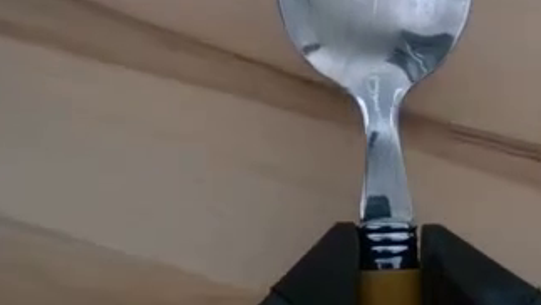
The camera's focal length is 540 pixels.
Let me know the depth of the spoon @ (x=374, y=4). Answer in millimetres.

approx. 100 mm

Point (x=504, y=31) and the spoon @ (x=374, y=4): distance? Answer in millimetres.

approx. 52 mm

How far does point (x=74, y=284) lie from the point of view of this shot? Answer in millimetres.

approx. 133 mm

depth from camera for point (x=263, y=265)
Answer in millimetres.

approx. 129 mm

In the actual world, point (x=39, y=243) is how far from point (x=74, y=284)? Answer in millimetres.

approx. 13 mm

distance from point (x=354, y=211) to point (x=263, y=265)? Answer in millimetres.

approx. 25 mm

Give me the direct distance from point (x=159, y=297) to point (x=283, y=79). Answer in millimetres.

approx. 60 mm

